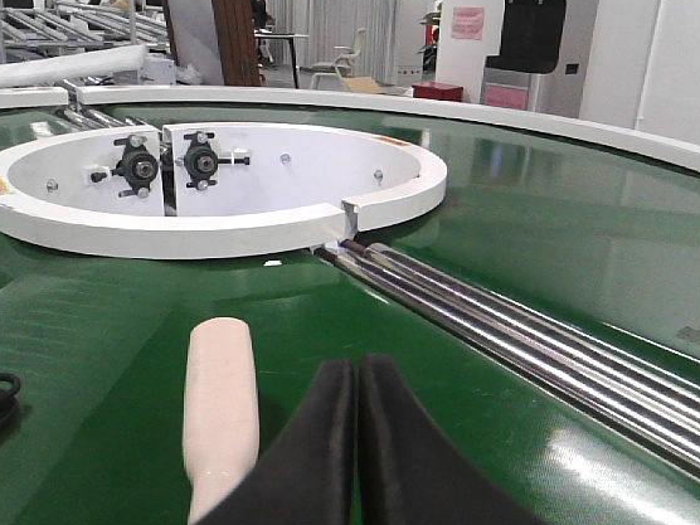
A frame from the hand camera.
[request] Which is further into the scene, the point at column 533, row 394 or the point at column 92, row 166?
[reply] the point at column 92, row 166
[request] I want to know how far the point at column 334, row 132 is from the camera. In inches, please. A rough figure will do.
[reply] about 46 inches
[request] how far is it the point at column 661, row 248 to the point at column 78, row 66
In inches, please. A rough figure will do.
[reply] about 68 inches
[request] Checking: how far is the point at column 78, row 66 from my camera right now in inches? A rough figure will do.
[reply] about 74 inches
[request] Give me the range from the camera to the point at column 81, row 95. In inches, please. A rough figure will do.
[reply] about 59 inches
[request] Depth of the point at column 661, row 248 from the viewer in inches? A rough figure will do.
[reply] about 30 inches
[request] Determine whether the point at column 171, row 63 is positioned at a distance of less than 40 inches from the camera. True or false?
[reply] false
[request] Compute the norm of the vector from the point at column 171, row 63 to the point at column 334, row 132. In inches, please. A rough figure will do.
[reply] about 47 inches
